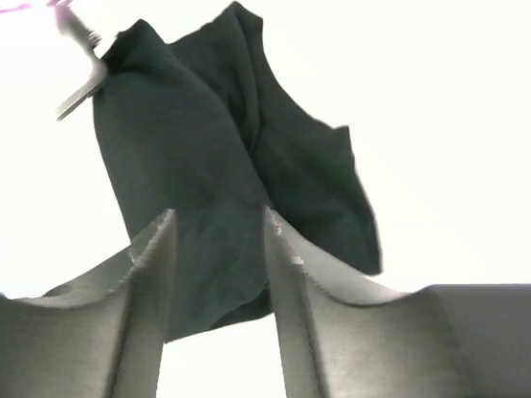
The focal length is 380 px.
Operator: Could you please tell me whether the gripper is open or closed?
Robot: The gripper is open, with a gap between its two fingers.
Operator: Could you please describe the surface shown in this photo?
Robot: It is a plain, bright white surface.
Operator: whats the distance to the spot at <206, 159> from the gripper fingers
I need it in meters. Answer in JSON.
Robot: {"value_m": 0.159}
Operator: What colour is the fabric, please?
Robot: Black or very dark grey
